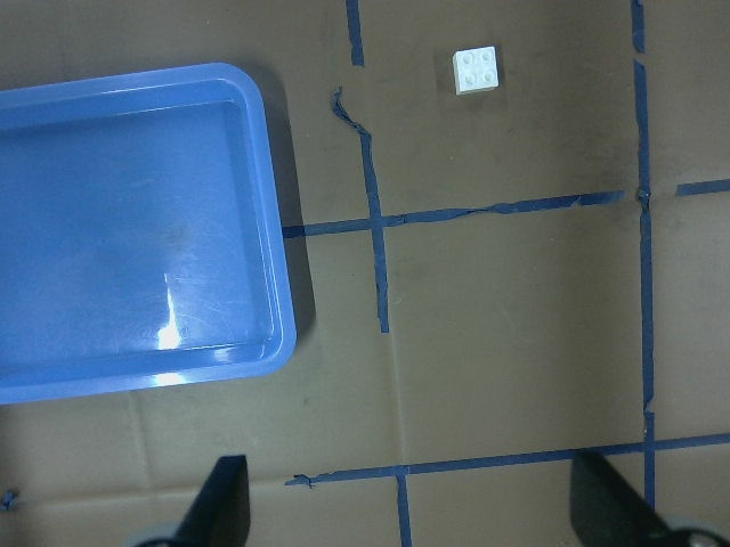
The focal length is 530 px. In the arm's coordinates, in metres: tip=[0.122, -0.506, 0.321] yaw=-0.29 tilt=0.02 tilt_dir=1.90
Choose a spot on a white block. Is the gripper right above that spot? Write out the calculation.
White block: pixel (475, 65)
Where the gripper would land: (386, 302)
Error right in the image ~ 0.077 m
Error up in the image ~ 0.199 m
Image right, in the arm's axes = (cos(yaw), sin(yaw)) = (cos(-0.29), sin(-0.29)) = (0.958, -0.286)
Image up, in the arm's axes = (-sin(yaw), cos(yaw)) = (0.286, 0.958)
Move = error right * image right + error up * image up = 0.077 * (0.958, -0.286) + 0.199 * (0.286, 0.958) = (0.131, 0.169) m
Target = tip + move = (0.122, -0.506) + (0.131, 0.169) = (0.253, -0.337) m
Distance to move = sqrt(0.131**2 + 0.169**2) = 0.214 m
Lined up (within 0.02 m)? 0.214 >= 0.02, so no
